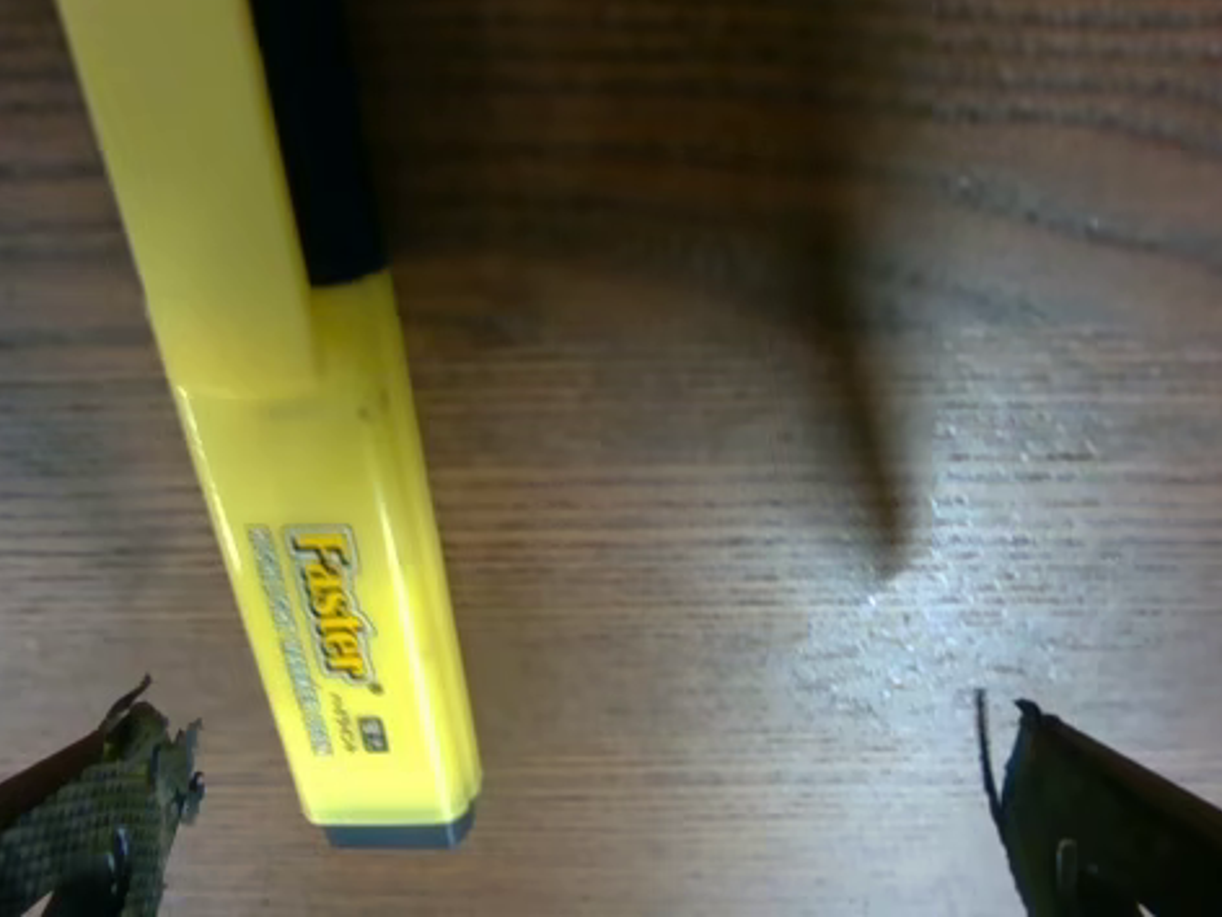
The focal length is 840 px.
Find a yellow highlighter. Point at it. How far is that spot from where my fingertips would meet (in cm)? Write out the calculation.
Where the fingertips would meet: pixel (591, 757), depth ≈ 9.5 cm
Yellow highlighter: pixel (213, 60), depth ≈ 6.8 cm
Forward = object depth - fingertip depth = 6.8 - 9.5 = -2.7 cm
Right of the fingertips ≈ -3.1 cm
Down from the fingertips ≈ -6.7 cm
Distance = sqrt(forward^2 + right^2 + down^2) = sqrt((-2.7)^2 + (-3.1)^2 + (-6.7)^2) = 7.9 cm
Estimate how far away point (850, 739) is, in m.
0.126
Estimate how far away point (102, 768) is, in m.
0.080
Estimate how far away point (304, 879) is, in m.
0.143
